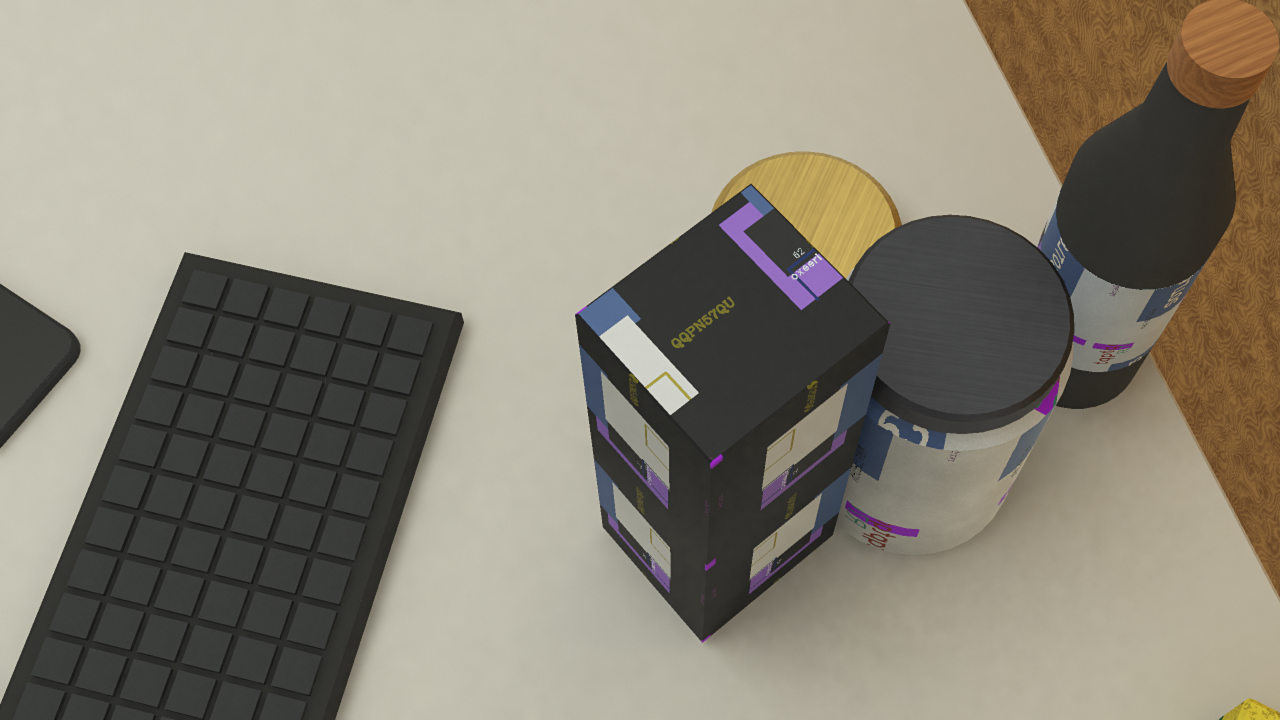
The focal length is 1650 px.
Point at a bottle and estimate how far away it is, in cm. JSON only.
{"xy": [1154, 197], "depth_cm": 57.0}
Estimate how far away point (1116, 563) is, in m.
0.686
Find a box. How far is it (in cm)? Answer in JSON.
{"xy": [727, 406], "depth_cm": 49.4}
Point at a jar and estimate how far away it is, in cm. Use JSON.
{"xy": [954, 379], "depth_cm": 56.4}
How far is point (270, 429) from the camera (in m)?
0.701
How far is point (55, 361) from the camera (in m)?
0.726
